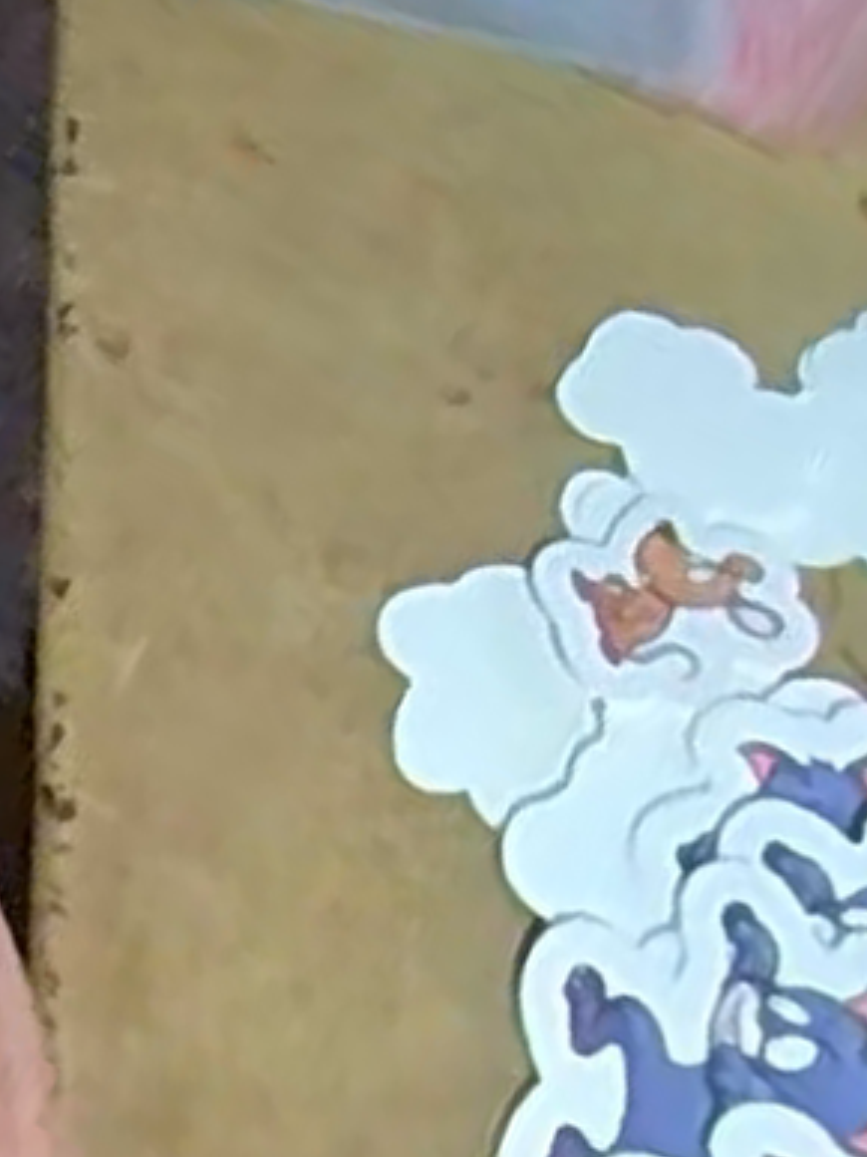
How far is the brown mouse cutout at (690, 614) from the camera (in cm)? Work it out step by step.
Endpoints: (536, 600), (805, 600)
Real size ~ 4.1 cm
Apparent size = 805 - 536 = 269 px
Focal length ~ 2060 px
Depth = focal length * real size / apparent size = 2060 * 4.1 / 269 = 31.4 cm
